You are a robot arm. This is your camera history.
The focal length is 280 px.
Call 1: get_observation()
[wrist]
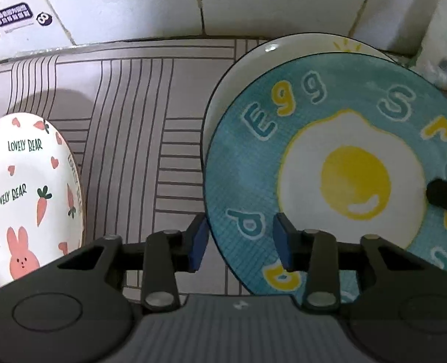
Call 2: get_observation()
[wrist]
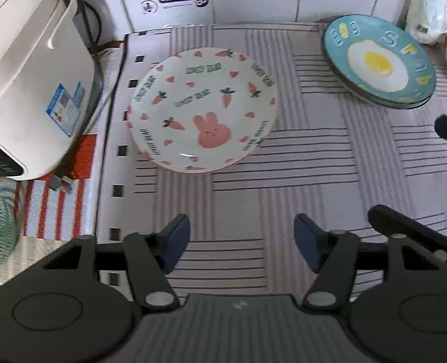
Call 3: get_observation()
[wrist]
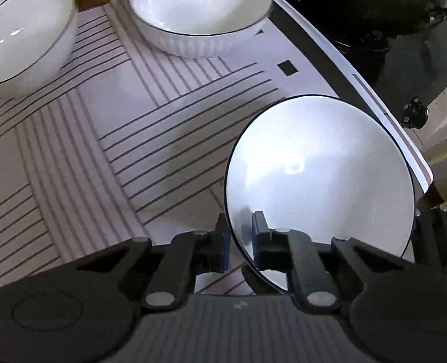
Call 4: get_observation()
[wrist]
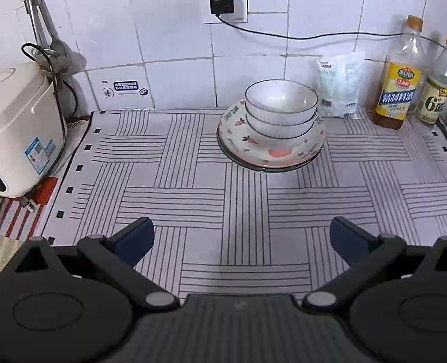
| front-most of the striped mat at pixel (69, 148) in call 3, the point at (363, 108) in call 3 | The striped mat at pixel (69, 148) in call 3. |
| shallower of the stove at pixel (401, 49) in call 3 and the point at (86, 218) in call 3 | The point at (86, 218) in call 3. |
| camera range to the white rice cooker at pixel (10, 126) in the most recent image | 37.9 cm. |
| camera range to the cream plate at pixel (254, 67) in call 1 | 19.3 cm. |
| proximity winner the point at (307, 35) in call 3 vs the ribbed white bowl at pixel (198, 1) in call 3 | The ribbed white bowl at pixel (198, 1) in call 3. |
